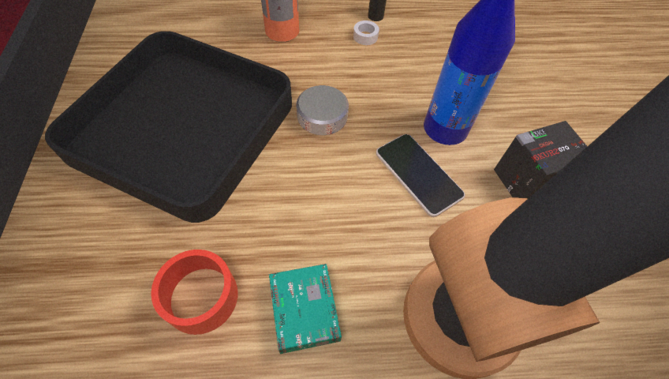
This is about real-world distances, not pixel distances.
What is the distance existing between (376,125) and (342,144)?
71mm

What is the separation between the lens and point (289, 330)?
470 mm

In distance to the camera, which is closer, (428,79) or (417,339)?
(417,339)

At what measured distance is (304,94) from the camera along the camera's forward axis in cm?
65.6

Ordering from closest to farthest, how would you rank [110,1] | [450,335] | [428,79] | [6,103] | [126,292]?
[450,335], [126,292], [6,103], [428,79], [110,1]

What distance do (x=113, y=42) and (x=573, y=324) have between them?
0.839 metres

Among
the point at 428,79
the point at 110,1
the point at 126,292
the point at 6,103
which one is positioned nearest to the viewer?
the point at 126,292

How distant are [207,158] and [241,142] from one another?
0.191 ft

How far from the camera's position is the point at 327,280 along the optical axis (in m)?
0.502

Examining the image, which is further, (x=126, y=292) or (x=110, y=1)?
(x=110, y=1)

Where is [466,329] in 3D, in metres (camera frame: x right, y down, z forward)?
(0.120, 0.127, 0.364)

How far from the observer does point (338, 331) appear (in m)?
0.471

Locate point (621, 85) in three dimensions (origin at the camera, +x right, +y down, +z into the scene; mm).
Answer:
(531, -192, 743)

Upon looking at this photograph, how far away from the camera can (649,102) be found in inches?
8.58

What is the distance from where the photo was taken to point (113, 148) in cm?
62.7

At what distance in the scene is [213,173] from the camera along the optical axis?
60.9cm

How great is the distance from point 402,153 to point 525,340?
1.204 ft

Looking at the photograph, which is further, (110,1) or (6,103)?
(110,1)

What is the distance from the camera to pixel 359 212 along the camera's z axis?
587 mm

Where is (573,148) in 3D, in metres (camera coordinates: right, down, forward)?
(0.328, -0.057, 0.551)

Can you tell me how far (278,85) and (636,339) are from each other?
62.8 cm

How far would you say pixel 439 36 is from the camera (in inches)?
31.37

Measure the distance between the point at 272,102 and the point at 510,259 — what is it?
19.24 inches
